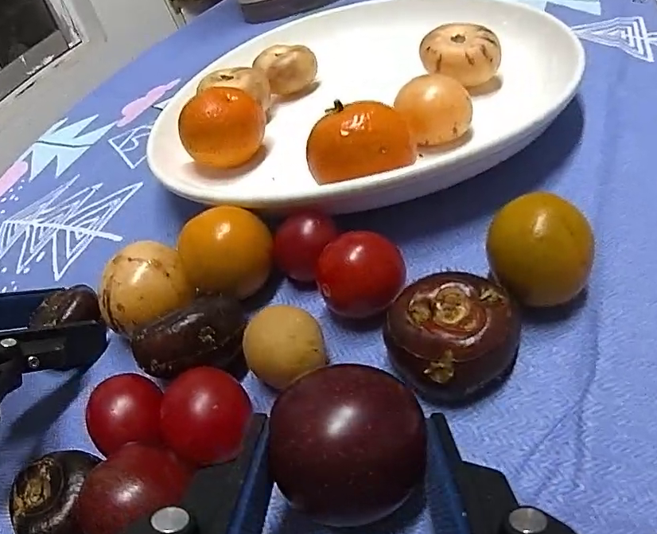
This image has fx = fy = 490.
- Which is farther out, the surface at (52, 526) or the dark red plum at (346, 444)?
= surface at (52, 526)
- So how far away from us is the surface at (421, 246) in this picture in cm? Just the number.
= 19.4
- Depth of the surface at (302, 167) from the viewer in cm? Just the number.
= 24.9
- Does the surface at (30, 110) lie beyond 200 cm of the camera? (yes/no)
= no
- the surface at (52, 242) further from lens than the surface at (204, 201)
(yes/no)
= yes
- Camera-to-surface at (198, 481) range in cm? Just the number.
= 8.8
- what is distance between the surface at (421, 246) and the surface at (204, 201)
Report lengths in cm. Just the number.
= 9.4
